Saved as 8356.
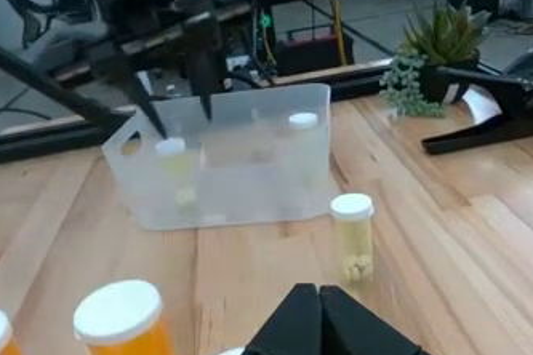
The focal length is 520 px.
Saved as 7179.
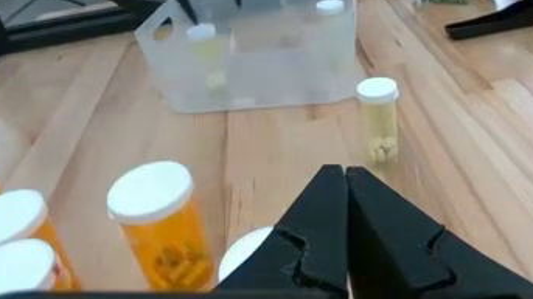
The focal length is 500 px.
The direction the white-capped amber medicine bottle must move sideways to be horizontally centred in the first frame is left.
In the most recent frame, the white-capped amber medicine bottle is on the right.
